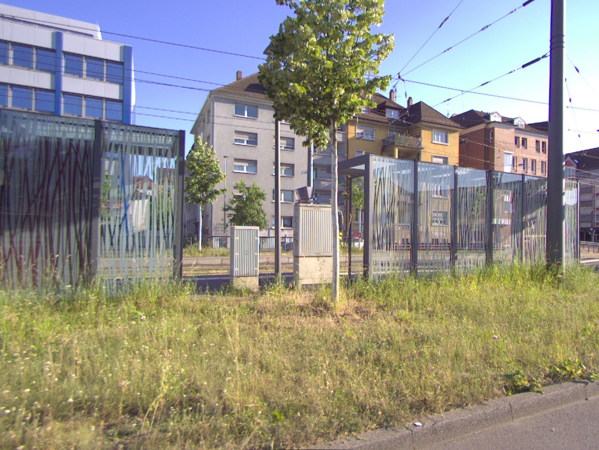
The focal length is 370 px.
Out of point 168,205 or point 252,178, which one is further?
point 252,178

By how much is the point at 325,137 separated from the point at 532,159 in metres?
61.7

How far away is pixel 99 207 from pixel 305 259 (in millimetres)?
3559

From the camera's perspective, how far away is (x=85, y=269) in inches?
221

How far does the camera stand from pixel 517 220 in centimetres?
951

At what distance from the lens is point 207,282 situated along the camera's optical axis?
7.44 meters

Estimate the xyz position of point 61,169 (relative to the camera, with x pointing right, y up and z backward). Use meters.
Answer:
(-3.53, 0.79, -5.64)

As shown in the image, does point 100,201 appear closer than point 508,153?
Yes

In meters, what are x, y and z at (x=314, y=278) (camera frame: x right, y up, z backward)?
(0.30, -1.00, -7.22)

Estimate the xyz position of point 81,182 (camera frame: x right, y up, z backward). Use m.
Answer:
(-3.29, 0.61, -5.72)

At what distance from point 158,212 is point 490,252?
7637mm

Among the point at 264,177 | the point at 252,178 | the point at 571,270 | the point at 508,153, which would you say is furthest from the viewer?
the point at 508,153

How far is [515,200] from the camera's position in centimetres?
956

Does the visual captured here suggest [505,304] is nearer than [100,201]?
No

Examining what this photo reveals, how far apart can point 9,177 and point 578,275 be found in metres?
10.9

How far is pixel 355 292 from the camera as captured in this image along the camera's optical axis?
677 cm

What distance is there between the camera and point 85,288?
16.9ft

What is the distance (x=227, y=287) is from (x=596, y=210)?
315 ft

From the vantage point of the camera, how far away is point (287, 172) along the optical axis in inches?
1597

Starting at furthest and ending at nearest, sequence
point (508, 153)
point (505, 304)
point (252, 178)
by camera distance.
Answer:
point (508, 153) > point (252, 178) > point (505, 304)

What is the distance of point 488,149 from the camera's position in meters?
50.7

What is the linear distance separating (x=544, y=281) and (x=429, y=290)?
10.7 ft

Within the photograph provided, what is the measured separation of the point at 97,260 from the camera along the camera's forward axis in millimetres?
5585
